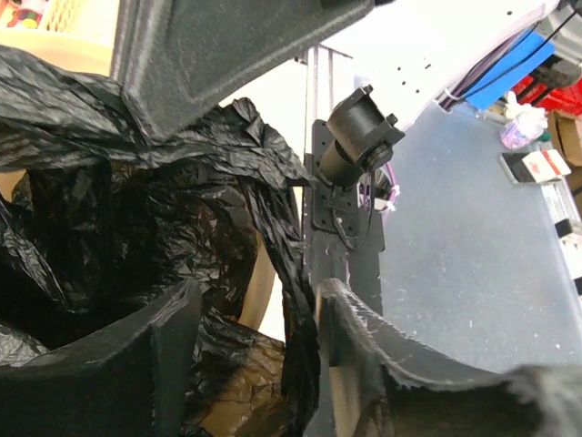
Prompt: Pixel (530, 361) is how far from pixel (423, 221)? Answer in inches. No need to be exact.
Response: 10in.

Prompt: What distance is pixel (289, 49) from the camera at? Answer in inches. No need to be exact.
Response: 4in.

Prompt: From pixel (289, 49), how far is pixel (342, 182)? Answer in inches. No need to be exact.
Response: 18in.

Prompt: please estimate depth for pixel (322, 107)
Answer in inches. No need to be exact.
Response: 26in.

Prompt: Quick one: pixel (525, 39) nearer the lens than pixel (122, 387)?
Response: Nope.

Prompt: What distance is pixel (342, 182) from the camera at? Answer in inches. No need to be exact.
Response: 22in.

